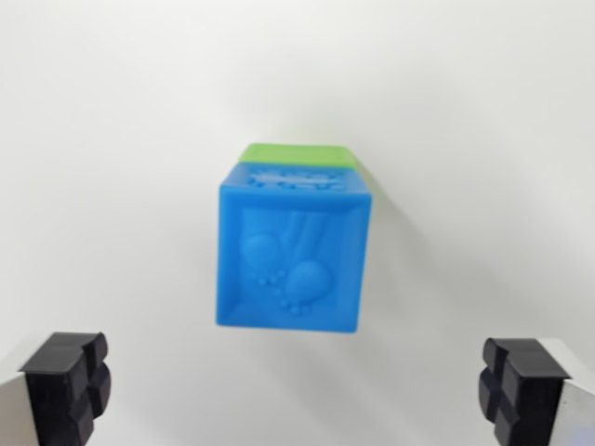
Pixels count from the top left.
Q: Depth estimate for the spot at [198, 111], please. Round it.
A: 25 cm
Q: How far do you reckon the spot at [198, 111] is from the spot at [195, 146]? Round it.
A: 2 cm
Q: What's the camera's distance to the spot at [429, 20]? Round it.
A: 24 cm
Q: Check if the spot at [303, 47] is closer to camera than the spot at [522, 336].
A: yes
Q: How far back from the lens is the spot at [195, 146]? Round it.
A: 26 cm
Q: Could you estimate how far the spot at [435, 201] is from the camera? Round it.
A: 27 cm
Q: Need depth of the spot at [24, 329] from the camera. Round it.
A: 29 cm
